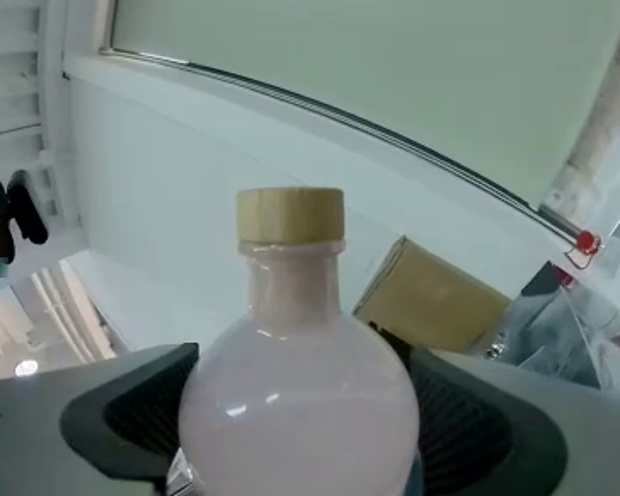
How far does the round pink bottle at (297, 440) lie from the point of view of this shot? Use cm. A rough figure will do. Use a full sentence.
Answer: From the lens, the round pink bottle at (297, 440) is about 6 cm away.
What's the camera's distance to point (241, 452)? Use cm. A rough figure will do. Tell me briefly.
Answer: The depth at point (241, 452) is 6 cm.
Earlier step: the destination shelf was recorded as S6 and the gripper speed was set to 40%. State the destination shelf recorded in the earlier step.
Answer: Shelf S6
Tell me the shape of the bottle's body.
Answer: The bottle's body is rounded, like a globe.
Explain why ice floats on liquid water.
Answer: Ice floats because it is less dense than liquid water.
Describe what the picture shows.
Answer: A pale pinkish bottle with a wooden-looking top is between two dark gripper fingers, with a brown box, a white wall and some clutter behind it.
